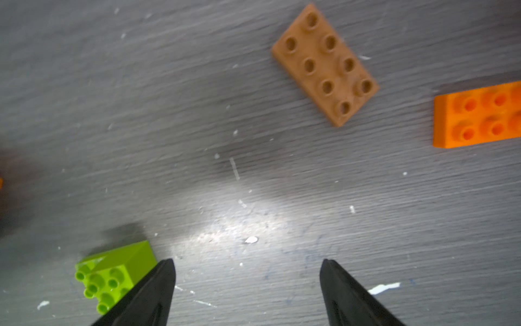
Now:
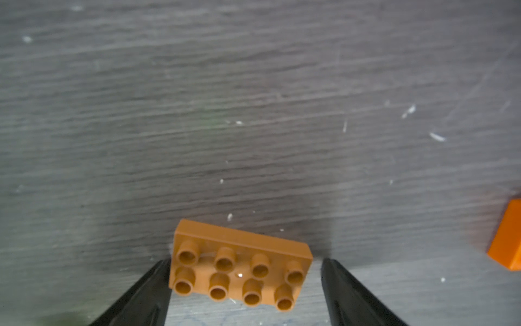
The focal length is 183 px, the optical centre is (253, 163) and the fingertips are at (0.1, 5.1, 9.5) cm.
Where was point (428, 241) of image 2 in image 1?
[382, 139]
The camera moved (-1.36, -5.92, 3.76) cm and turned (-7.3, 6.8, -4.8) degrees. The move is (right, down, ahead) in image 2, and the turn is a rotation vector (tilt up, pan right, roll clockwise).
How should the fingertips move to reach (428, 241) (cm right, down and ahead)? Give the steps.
Match in image 1: (382, 139)
Lens distortion: small
With the camera's turn undone = (382, 139) rotated by (7.3, -6.8, 4.8) degrees = (356, 127)
Parallax in y = 127 - 241 = -114 px
Pixels from centre = 127 - 163 = -36 px
Depth = (focal length * move down - pixels from centre * move ahead) / parallax = (183 * (-5.92) - (-36) * 3.76) / (-114) = (-1083.36 - (-135.36)) / (-114) = -948 / (-114) = 8.3 cm
Right of the camera ~ 8.0 cm
Down from the camera ~ 3.3 cm
From the fingertips = (right, down, depth) - fingertips = (8.0, 3.3, 8.3) - (0.1, 5.1, 9.5) = (7.9, -1.8, -1.2) cm
Would the fingertips close on that exact spot? no
